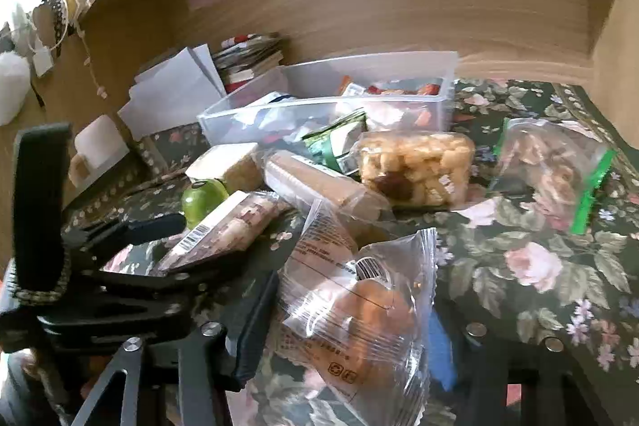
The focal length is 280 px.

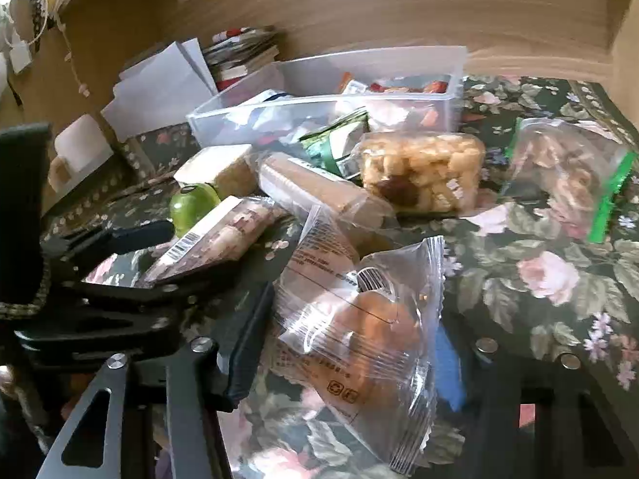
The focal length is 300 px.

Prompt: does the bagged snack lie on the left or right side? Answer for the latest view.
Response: right

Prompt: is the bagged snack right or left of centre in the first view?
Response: right

